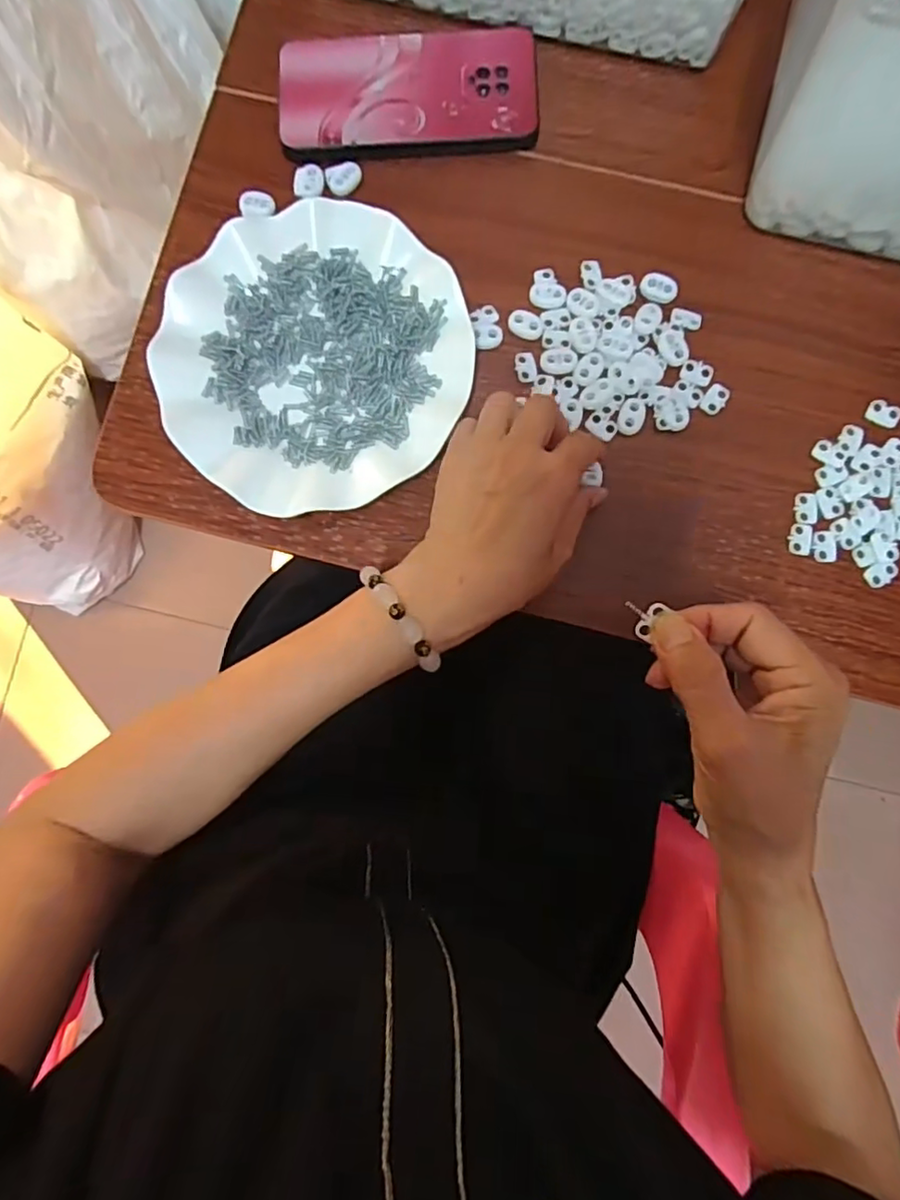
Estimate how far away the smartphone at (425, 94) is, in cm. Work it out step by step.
Opposite edges: (278, 101), (538, 86)
True size across the view ≈ 16.7 cm
Apparent size = √((538 − 278)² + (101 − 86)²) = 260 px
Focal length ≈ 590 px
Depth = focal length × true size / apparent size = 590 × 16.7 / 260 = 37.9 cm
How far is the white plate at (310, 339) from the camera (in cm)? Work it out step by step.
Opposite edges: (146, 357), (476, 357)
True size across the view ≈ 19.9 cm
Apparent size = 476 − 146 = 330 px
Depth = focal length × true size / apparent size = 590 × 19.9 / 330 = 35.6 cm
